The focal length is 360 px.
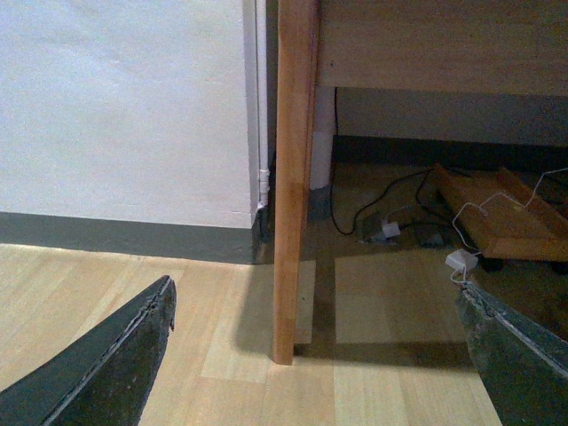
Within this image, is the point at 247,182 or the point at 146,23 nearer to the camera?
the point at 146,23

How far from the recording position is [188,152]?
0.765 metres

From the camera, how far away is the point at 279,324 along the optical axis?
601 millimetres

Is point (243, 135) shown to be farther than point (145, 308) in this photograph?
Yes

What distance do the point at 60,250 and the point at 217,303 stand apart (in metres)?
0.490

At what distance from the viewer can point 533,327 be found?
0.080 metres

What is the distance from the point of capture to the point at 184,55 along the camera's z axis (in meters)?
0.662

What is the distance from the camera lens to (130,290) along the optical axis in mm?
842

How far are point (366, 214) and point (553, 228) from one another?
49.8cm

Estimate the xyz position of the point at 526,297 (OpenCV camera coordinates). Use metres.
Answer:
(0.610, 0.200, 0.880)

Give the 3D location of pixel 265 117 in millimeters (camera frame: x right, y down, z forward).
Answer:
(-40, -223, 787)

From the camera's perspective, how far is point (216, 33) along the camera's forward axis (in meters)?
0.640

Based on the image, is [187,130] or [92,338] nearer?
[92,338]

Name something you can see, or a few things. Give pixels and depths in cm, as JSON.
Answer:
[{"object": "white adapter", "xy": [463, 262], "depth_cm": 94.2}, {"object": "white wall", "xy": [125, 98], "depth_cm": 71.1}]

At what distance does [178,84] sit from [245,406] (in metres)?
0.608

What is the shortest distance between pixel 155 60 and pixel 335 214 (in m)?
0.698

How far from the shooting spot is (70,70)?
0.691 meters

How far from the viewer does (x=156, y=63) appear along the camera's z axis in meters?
0.671
